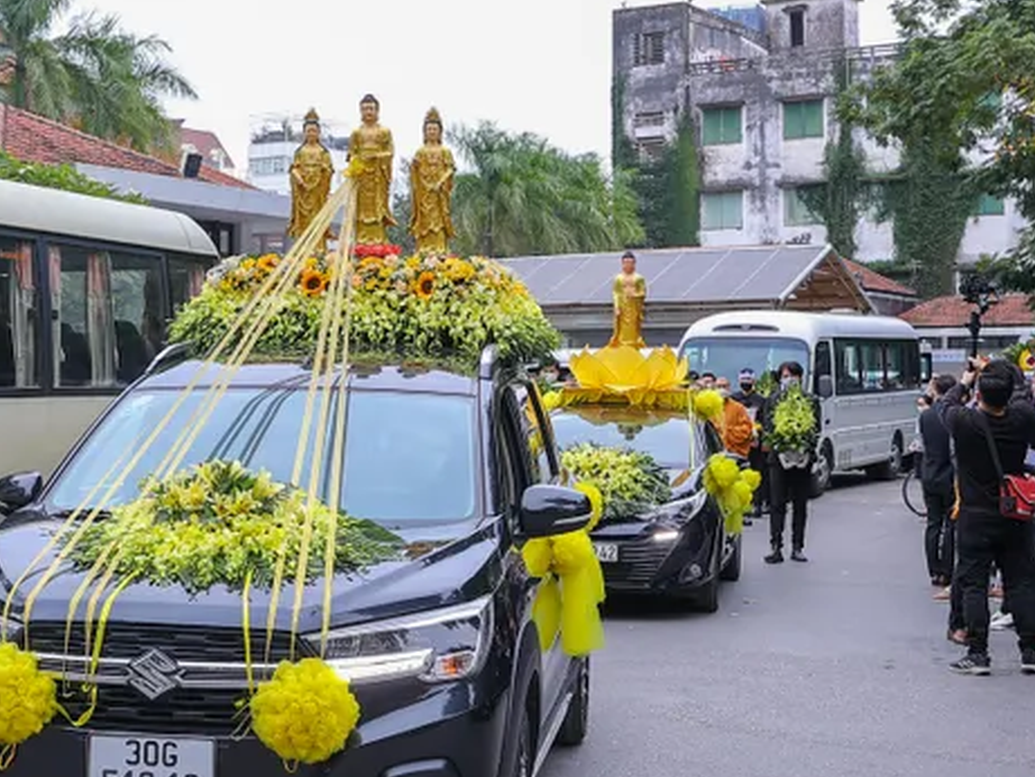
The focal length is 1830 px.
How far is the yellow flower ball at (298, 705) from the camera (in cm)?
497.7
